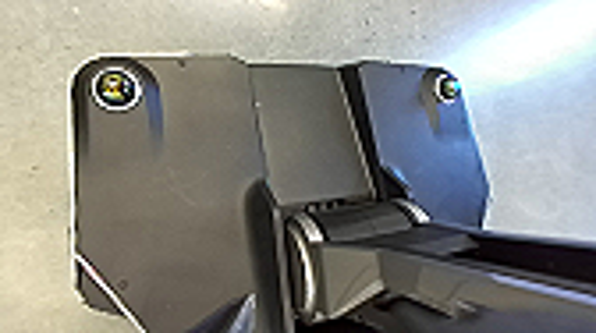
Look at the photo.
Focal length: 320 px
**Question:** I need to know: is pixel (580, 182) over 2.6 m from the camera? Return a boolean.
**Answer:** false

**Question:** Is pixel (537, 228) less than 0.68 m away from where the picture was taken? Return a boolean.
**Answer:** false

**Question:** From this vantage point, how far off is pixel (452, 90)? (Unit: metres) Round it.
**Answer:** ~0.59 m

